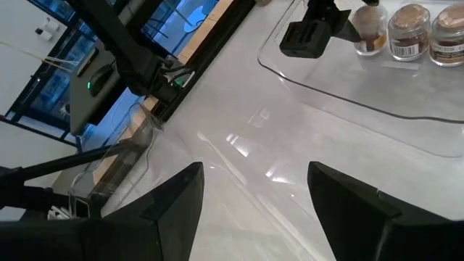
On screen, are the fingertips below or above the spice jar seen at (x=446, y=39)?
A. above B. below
B
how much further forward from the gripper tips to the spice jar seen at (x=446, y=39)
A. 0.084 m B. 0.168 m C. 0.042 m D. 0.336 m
B
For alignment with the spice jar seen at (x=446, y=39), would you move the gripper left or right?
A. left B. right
B
